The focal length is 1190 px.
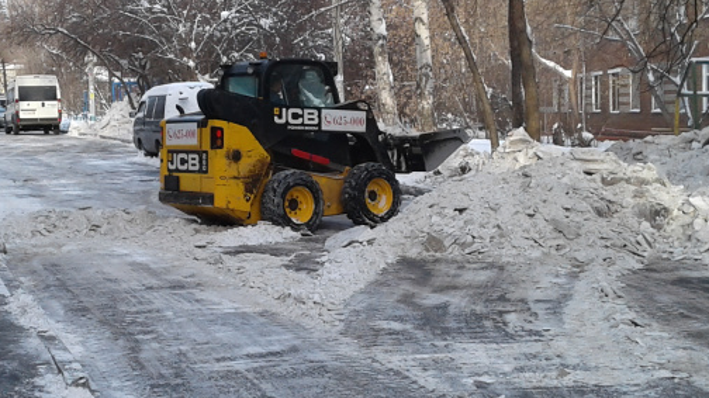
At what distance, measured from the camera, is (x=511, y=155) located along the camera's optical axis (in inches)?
664

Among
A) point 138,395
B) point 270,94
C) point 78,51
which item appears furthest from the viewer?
point 78,51

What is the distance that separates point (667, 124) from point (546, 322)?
1060 inches

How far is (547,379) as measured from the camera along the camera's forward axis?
7.19 meters

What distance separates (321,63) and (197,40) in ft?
85.3

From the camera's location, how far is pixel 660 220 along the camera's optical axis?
12.9 meters

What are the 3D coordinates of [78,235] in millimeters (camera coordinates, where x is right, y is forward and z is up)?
(-3392, 14429, -446)

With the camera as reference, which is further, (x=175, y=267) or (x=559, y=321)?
(x=175, y=267)

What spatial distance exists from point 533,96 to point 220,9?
20603 millimetres

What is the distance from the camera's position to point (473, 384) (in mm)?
7112

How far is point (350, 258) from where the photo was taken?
11.9 metres

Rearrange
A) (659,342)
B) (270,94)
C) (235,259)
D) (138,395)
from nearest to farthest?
1. (138,395)
2. (659,342)
3. (235,259)
4. (270,94)

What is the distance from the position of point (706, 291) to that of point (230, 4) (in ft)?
104

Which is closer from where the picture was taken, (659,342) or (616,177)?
(659,342)

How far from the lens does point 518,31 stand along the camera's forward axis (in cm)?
2136

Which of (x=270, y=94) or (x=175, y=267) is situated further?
(x=270, y=94)

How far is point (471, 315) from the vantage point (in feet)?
30.3

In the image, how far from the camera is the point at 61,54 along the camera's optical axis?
53182 millimetres

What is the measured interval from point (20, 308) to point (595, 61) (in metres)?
40.6

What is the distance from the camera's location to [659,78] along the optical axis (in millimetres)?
30868

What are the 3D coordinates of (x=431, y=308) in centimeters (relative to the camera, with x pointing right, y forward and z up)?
(61, 956, -88)

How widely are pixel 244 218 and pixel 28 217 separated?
10.8 feet

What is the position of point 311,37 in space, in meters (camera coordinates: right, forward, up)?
(-1.46, 40.46, 5.45)
